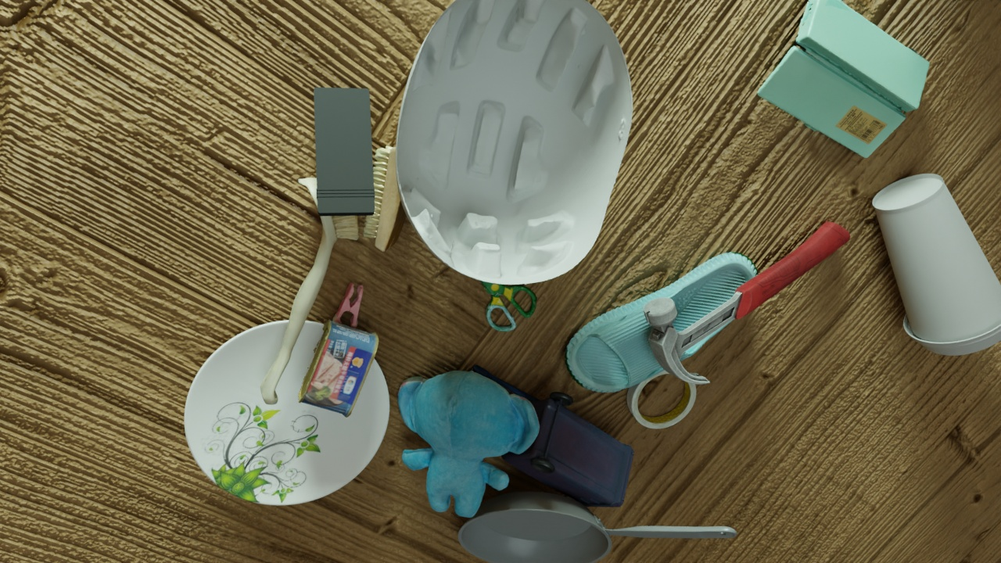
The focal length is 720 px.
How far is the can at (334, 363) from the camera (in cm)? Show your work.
Edge pixels: (353, 328), (323, 408)
Physical span across the line of sight ≈ 9.7 cm
Span in pixels = √((353 - 323)² + (408 - 328)²) = 85 px
Distance = focal length · physical span / span in pixels = 720 · 9.7 / 85 = 82.2 cm
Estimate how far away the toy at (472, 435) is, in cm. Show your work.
Edge pixels: (468, 371), (468, 518)
Physical span across the line of sight ≈ 18.1 cm
Span in pixels = 518 - 371 = 147 px
Distance = focal length · physical span / span in pixels = 720 · 18.1 / 147 = 88.7 cm
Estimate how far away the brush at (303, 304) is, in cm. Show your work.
Edge pixels: (318, 181), (275, 403)
Physical span across the line of sight ≈ 24.7 cm
Span in pixels = √((318 - 275)² + (403 - 181)²) = 226 px
Distance = focal length · physical span / span in pixels = 720 · 24.7 / 226 = 78.7 cm
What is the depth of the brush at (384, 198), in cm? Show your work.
Edge pixels: (393, 146), (377, 248)
Physical span across the line of sight ≈ 11.2 cm
Span in pixels = √((393 - 377)² + (248 - 146)²) = 103 px
Distance = focal length · physical span / span in pixels = 720 · 11.2 / 103 = 78.3 cm
